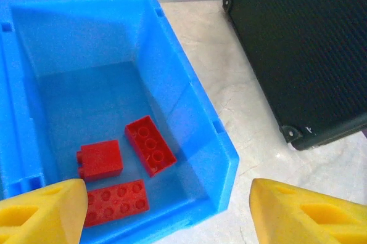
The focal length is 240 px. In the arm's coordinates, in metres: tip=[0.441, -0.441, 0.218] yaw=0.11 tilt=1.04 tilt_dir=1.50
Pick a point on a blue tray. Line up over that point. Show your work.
Blue tray: pixel (175, 75)
Where the gripper would land: (115, 230)
Error right in the picture ≈ 0.038 m
Error up in the picture ≈ 0.134 m
Picture right, in the arm's axes = (cos(yaw), sin(yaw)) = (cos(0.11), sin(0.11)) = (0.994, 0.110)
Picture up, in the arm's axes = (-sin(yaw), cos(yaw)) = (-0.110, 0.994)
Move = error right × picture right + error up × picture up = 0.038 × (0.994, 0.110) + 0.134 × (-0.110, 0.994) = (0.023, 0.137) m
Goal = tip + move = (0.441, -0.441) + (0.023, 0.137) = (0.464, -0.304) m
Length of the move = √(0.023² + 0.137²) = 0.139 m
Lined up to begin with (within 0.02 m)? 0.139 ≥ 0.02, so no
